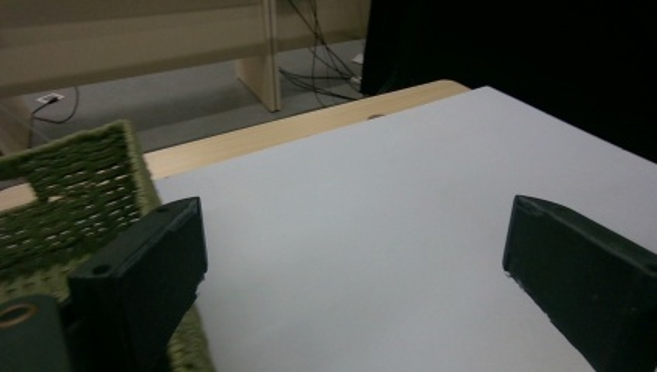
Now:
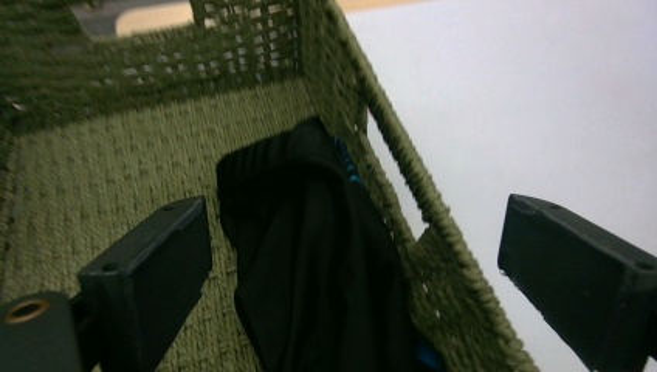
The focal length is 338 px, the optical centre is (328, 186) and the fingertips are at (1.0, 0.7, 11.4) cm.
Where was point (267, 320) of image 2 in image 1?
out of view
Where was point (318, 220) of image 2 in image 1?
out of view
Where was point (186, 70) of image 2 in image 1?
[35, 243]
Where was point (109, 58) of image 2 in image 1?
out of view
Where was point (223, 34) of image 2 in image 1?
[72, 206]
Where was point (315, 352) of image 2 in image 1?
out of view
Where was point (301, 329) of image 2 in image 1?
out of view
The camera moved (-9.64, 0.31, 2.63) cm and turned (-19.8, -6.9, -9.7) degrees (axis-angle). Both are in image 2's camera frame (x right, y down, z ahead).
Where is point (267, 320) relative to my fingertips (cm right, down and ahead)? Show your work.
Match in image 1: out of view, so can't triangulate
Estimated depth: about 17.9 cm
Right of the camera = (x - centre x) * depth / focal length = (267 - 328) * 17.9 / 338 = -3.2 cm
Down from the camera = (y - centre y) * depth / focal length = (320 - 186) * 17.9 / 338 = 7.1 cm
Offset = (right, down, depth) - fingertips = (-3.2, 7.1, 17.9) - (1.0, 0.7, 11.4) = (-4.2, 6.4, 6.5) cm
Between the fingers? no
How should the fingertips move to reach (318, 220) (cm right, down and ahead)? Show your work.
Match in image 1: out of view, so can't triangulate
Estimated depth: about 18.2 cm
Right of the camera = (x - centre x) * depth / focal length = (318 - 328) * 18.2 / 338 = -0.5 cm
Down from the camera = (y - centre y) * depth / focal length = (220 - 186) * 18.2 / 338 = 1.8 cm
Offset = (right, down, depth) - fingertips = (-0.5, 1.8, 18.2) - (1.0, 0.7, 11.4) = (-1.5, 1.1, 6.8) cm
Between the fingers? no
